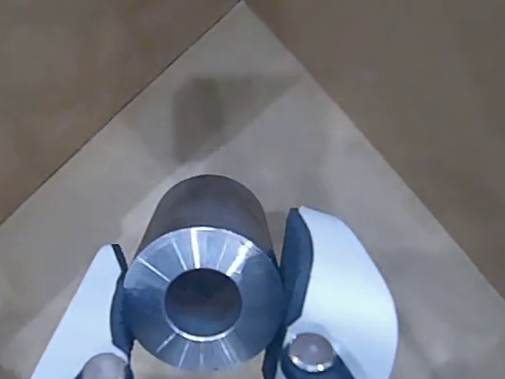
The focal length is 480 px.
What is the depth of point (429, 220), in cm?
21.1
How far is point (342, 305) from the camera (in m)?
0.10
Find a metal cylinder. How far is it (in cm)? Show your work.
Location: (202, 277)
Edge pixels: (124, 292), (274, 257)
Span in pixels = sqrt((274 - 124)^2 + (292 - 257)^2) = 154 px
Actual span: about 3.2 cm
Depth = focal length * actual span / span in pixels = 480 * 3.2 / 154 = 10.0 cm
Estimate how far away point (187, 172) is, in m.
0.23
